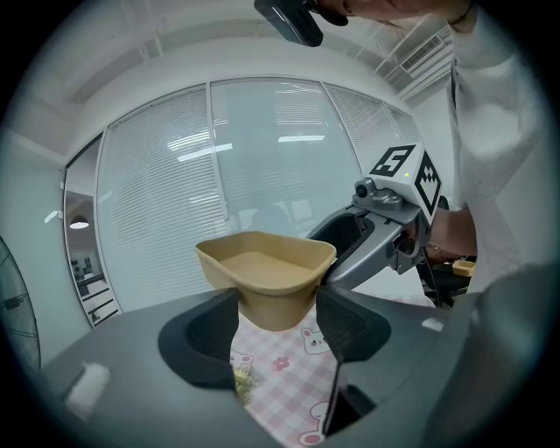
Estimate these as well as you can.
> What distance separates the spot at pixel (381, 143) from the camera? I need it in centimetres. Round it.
110 centimetres
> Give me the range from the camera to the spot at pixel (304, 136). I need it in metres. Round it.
0.87 metres
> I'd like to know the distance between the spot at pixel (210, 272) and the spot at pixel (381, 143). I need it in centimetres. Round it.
181 centimetres
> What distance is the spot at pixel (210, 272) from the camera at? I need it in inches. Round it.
4 inches
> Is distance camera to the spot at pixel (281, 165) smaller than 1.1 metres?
yep
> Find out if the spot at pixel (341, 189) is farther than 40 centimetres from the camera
yep
